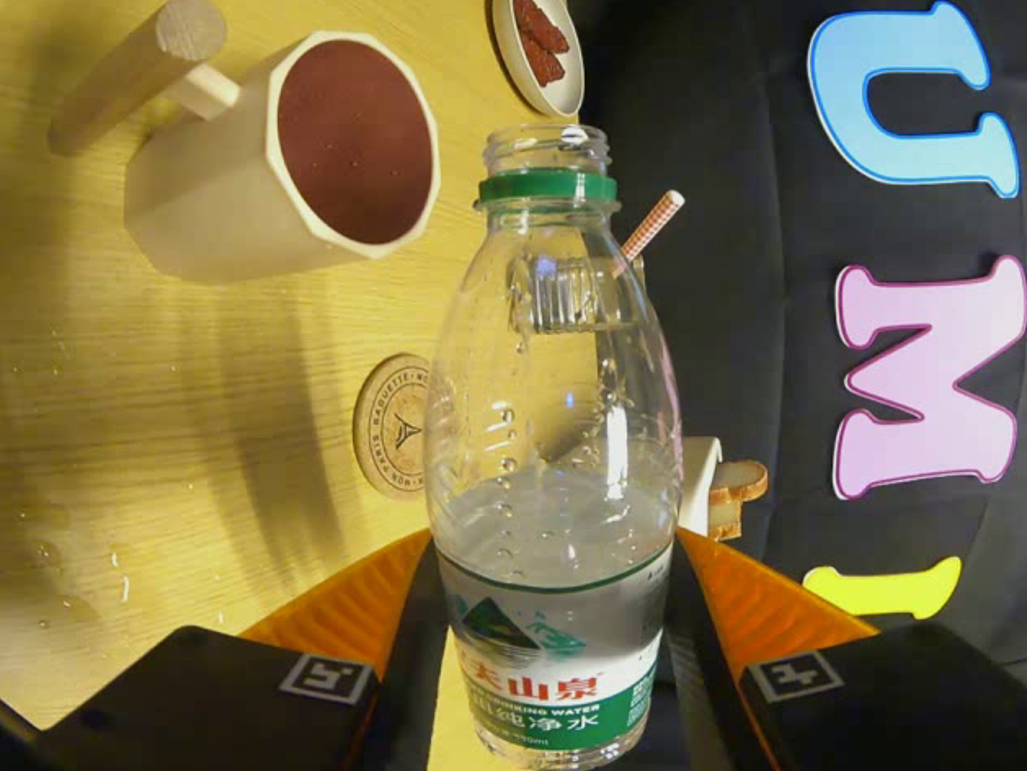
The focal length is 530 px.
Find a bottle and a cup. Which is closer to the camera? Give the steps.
Bottle: pixel (551, 430), depth: about 10.3 cm
Cup: pixel (281, 185), depth: about 12.4 cm
Depths: 10.3 < 12.4
Closer: bottle
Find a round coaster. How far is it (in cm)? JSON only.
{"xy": [391, 397], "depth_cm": 27.7}
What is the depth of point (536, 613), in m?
0.10
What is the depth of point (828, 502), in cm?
61.5
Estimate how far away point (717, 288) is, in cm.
64.2
